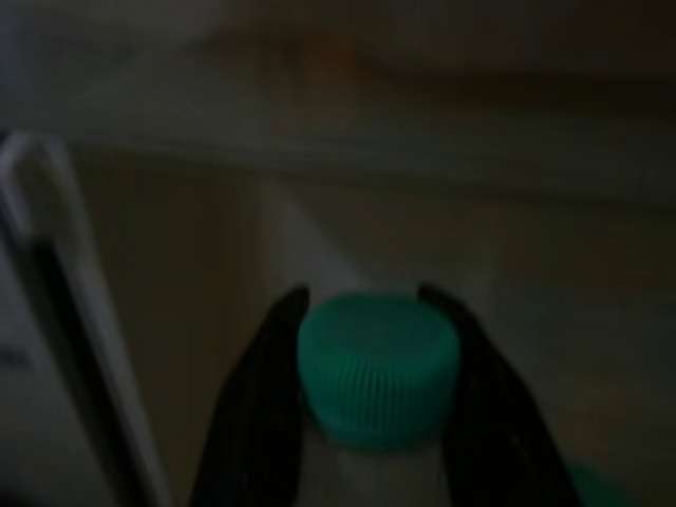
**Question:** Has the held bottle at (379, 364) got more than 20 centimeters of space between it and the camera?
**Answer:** No

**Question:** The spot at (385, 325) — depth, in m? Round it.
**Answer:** 0.08 meters

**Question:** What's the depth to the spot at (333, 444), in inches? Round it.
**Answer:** 3 inches

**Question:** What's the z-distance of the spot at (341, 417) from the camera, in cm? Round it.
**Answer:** 7 centimeters

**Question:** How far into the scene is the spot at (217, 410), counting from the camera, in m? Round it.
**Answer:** 0.07 meters

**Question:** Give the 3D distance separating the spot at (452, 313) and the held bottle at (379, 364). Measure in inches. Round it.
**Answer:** 1 inch

